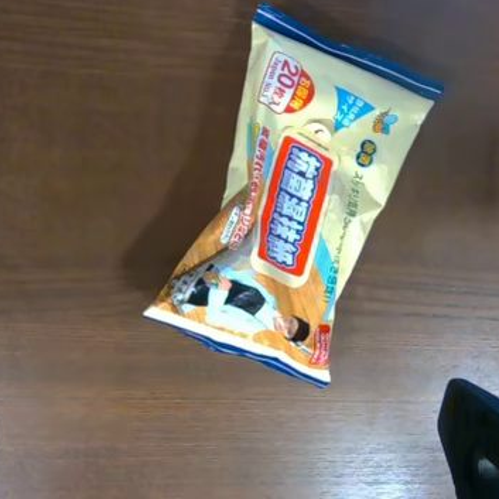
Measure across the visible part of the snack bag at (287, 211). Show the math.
Real size ≈ 21.8 cm
Endpoints: (233, 352), (350, 49)
Apparent size = sqrt((350 - 233)^2 + (352 - 49)^2) = 325 px
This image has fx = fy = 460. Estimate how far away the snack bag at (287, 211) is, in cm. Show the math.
Depth = focal length * real size / apparent size = 460 * 21.8 / 325 = 30.9 cm
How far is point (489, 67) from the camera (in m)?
0.336
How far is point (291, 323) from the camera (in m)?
0.295
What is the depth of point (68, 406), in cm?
33.3
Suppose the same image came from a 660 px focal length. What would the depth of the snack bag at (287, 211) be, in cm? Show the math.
Depth = focal length * real size / apparent size = 660 * 21.8 / 325 = 44.3 cm
